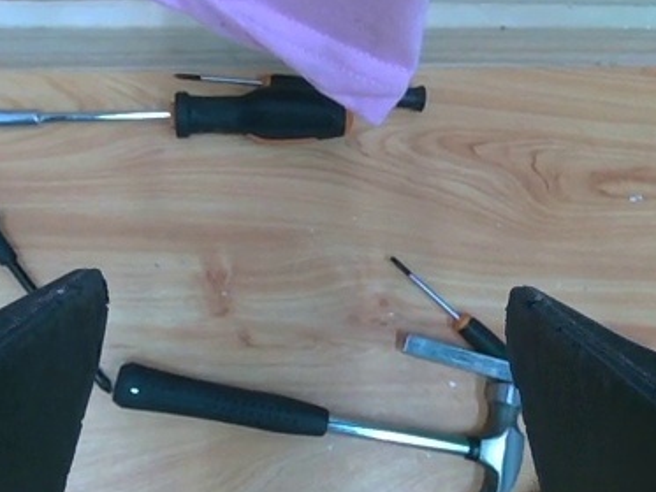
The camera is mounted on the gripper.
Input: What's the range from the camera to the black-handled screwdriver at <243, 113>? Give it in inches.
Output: About 14.0 in.
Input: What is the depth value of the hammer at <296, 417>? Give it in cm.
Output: About 34.5 cm.
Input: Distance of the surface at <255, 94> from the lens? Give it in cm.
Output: About 35.9 cm.
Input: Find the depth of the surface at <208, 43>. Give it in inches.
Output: About 13.7 in.
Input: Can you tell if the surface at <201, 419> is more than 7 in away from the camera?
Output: Yep.
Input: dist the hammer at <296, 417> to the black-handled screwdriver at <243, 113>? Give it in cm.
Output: About 15.7 cm.
